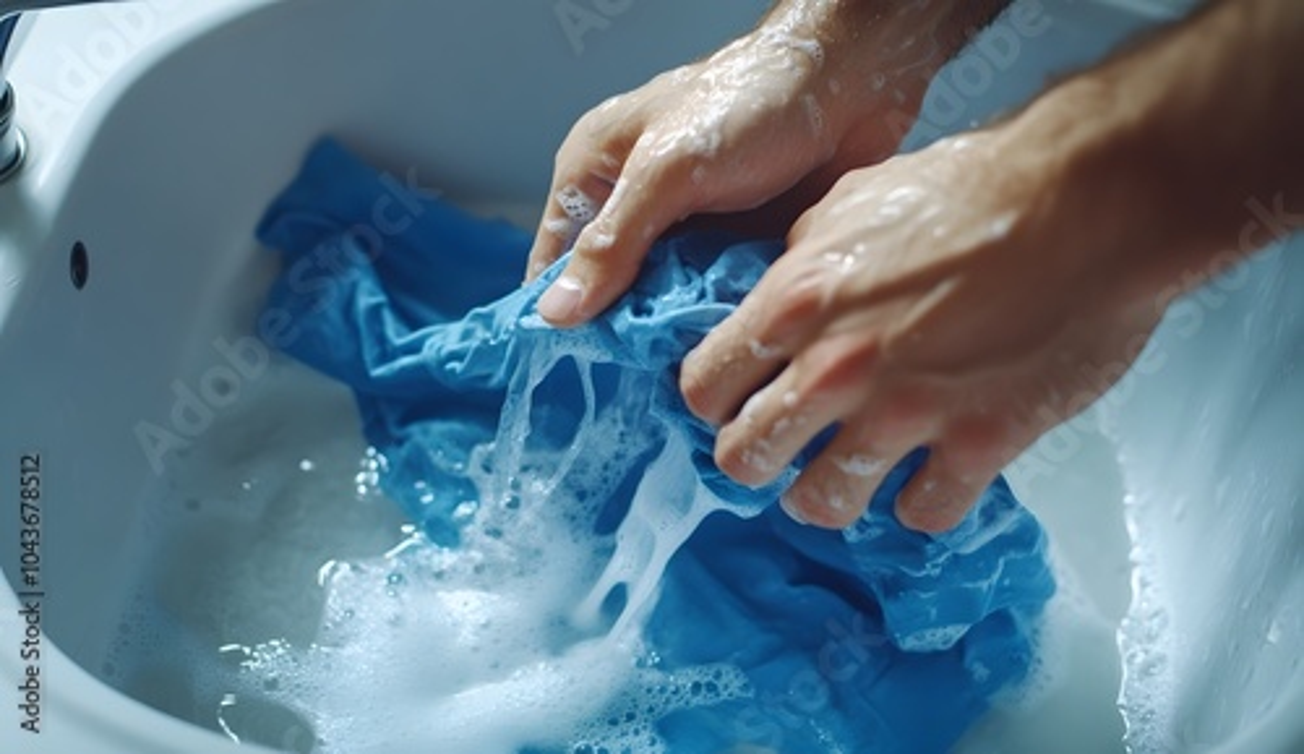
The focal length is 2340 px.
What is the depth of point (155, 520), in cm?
103.8
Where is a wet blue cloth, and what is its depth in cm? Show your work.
Location: (728, 580)
Edges: (275, 204), (987, 697)
Apparent size = sqrt((987 - 275)^2 + (697 - 204)^2) = 866 px
Actual size: about 36.0 cm
Distance from the camera = focal length * actual size / apparent size = 2340 * 36.0 / 866 = 97.3 cm
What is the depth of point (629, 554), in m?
0.970
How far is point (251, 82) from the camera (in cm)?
109.4
